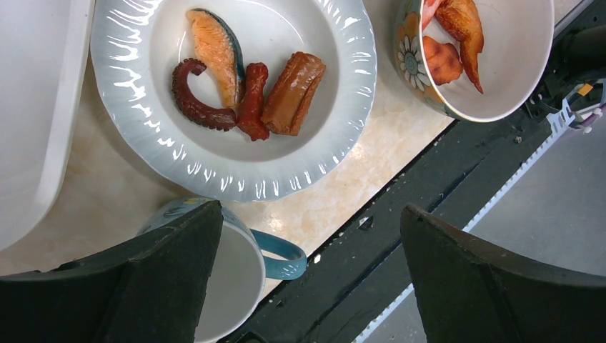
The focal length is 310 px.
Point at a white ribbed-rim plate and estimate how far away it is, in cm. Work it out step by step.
Location: (230, 168)
Endpoints: (103, 100), (372, 100)
Span in the image = 372 - 103 = 269 px
Actual span ≈ 20.2 cm
Depth = focal length · actual span / span in the image = 310 · 20.2 / 269 = 23.3 cm
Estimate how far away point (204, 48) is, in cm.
23.5
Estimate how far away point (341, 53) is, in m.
0.26
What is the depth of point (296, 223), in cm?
30.8
